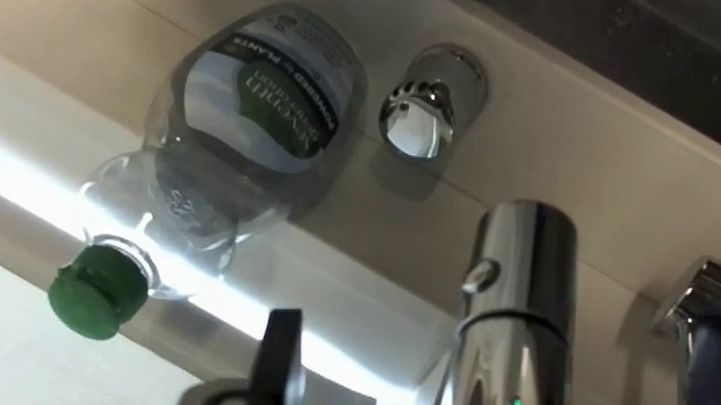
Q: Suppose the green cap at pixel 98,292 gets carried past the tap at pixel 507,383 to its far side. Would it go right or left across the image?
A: right
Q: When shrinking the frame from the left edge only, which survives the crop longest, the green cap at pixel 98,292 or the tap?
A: the tap
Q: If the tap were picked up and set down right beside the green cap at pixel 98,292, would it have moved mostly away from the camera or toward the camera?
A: away from the camera
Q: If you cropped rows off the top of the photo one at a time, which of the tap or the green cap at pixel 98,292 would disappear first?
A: the green cap
